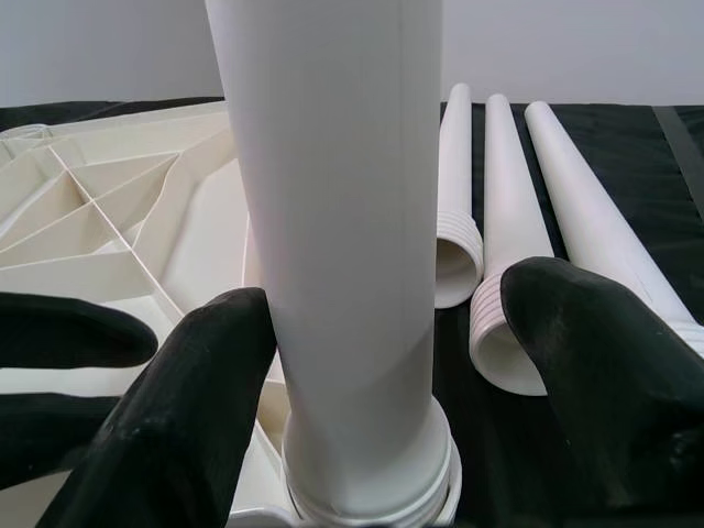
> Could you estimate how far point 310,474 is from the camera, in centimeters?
9.8cm or so.
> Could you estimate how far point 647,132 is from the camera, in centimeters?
43.0cm or so.
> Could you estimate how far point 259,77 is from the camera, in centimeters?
6.4cm or so.
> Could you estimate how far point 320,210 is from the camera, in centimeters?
7.1cm or so.
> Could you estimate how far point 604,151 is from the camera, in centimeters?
40.8cm or so.
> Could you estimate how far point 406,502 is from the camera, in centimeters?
9.7cm or so.
